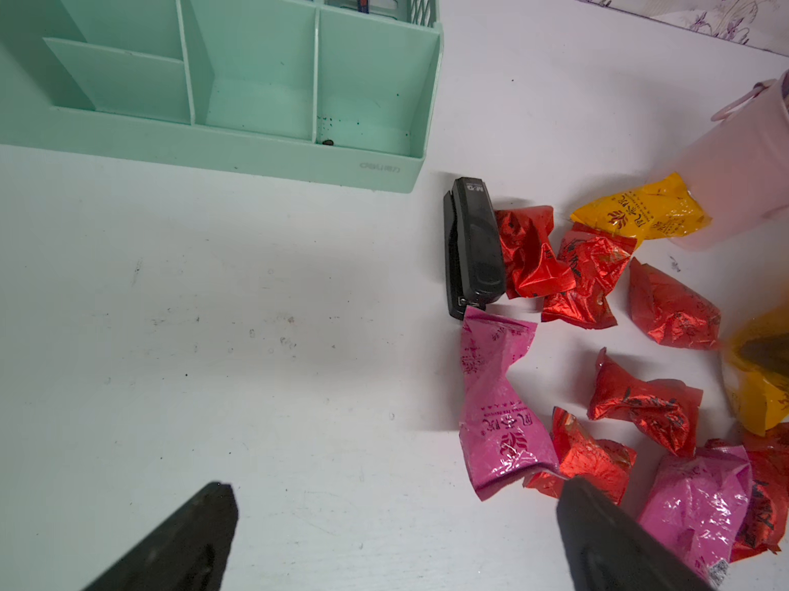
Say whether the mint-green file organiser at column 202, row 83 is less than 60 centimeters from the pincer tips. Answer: Yes
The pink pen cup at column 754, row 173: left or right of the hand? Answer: Right, judging by the image.
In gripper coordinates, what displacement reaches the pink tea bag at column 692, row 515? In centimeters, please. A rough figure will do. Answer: In the end effector's own frame, reaching the pink tea bag at column 692, row 515 takes a move of 18 centimeters to the right, 12 centimeters down and 7 centimeters forward.
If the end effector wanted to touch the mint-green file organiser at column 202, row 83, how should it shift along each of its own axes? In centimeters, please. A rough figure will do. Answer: The gripper should go 14 centimeters to the left, 11 centimeters up and 21 centimeters forward.
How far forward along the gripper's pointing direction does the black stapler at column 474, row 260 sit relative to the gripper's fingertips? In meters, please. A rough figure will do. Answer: That'd be 0.17 meters.
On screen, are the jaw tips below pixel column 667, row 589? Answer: No.
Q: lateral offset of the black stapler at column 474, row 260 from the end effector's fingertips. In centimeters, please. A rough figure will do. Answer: From here, 5 centimeters to the right.
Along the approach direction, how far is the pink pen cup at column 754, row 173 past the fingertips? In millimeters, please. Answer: About 219 millimeters along the axis.
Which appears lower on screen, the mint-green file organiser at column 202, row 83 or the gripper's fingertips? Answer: The gripper's fingertips are lower in the image.
